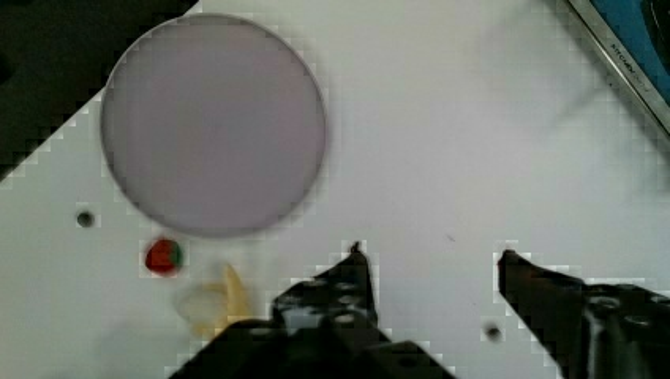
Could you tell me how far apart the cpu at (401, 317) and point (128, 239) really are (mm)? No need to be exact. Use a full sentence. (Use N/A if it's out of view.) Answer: N/A
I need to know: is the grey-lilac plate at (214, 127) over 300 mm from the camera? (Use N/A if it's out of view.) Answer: yes
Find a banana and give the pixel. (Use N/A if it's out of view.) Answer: (237, 299)
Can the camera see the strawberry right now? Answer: yes
